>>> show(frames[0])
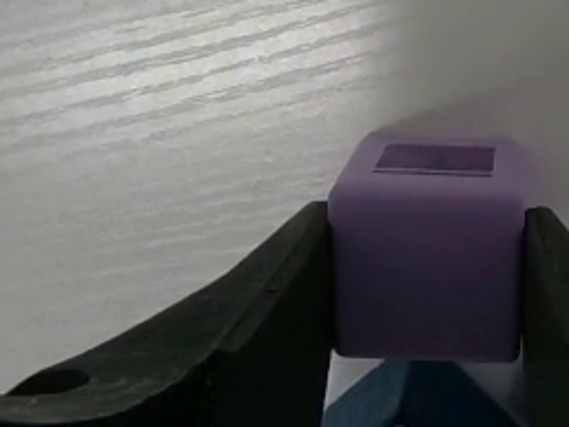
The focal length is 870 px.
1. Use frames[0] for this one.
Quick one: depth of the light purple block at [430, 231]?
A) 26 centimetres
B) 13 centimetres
B
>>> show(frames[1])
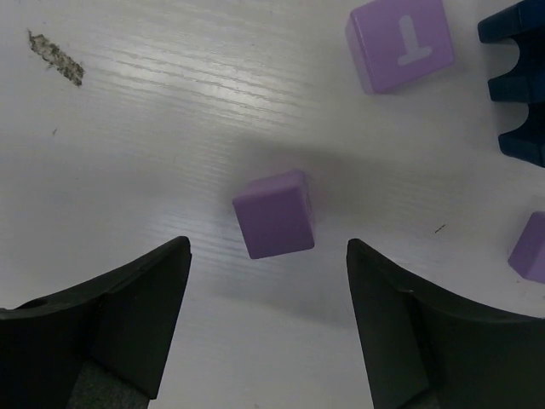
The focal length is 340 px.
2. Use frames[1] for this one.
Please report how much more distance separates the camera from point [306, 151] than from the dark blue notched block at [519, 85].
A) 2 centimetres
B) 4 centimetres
B
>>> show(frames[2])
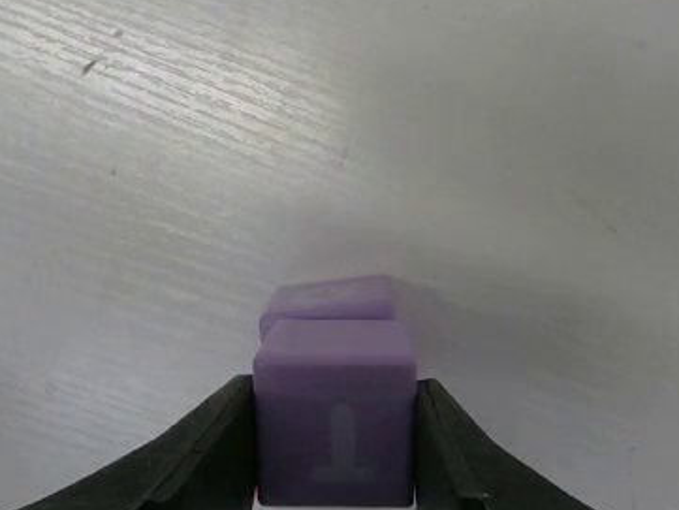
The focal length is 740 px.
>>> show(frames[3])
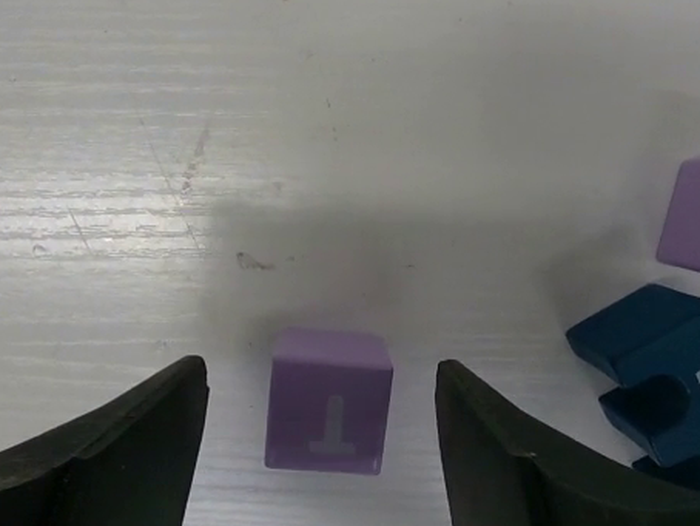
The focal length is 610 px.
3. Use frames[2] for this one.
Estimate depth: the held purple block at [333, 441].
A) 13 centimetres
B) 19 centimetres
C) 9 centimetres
A
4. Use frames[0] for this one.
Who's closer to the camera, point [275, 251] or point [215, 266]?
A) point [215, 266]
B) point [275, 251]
B
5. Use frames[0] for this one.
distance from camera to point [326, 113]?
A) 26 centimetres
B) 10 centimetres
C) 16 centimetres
C
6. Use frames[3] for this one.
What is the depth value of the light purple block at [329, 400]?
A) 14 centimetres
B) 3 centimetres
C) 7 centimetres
A
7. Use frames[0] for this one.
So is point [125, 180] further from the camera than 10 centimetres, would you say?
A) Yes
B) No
A
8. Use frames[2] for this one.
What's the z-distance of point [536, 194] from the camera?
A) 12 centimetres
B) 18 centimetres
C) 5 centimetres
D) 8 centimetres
B
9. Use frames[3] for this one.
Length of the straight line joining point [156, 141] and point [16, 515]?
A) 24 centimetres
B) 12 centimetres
B
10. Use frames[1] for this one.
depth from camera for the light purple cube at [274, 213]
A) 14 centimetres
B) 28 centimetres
A
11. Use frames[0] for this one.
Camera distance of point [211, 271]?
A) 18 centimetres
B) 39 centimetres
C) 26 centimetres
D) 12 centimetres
A
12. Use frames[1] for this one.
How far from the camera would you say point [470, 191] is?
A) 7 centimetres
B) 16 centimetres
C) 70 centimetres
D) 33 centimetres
B
